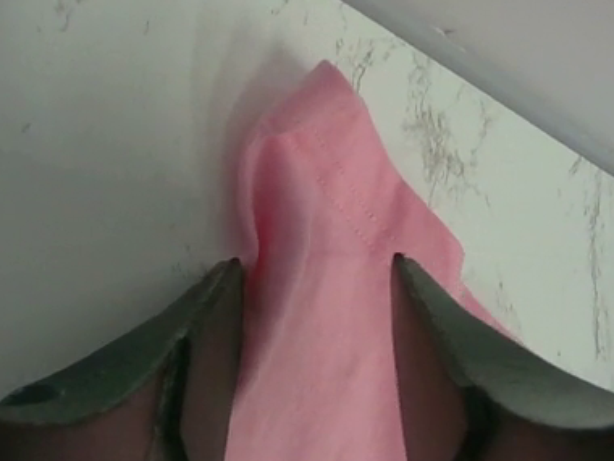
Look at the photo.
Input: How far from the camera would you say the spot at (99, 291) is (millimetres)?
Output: Around 131 mm
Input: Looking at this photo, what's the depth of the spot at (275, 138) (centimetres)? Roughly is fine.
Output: Around 15 cm
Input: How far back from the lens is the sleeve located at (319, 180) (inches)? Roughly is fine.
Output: Around 7 in
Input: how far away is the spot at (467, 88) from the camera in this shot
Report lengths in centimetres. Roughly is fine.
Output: Around 23 cm
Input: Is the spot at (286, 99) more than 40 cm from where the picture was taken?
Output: No
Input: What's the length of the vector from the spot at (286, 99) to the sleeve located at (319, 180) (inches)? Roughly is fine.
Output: Around 1 in
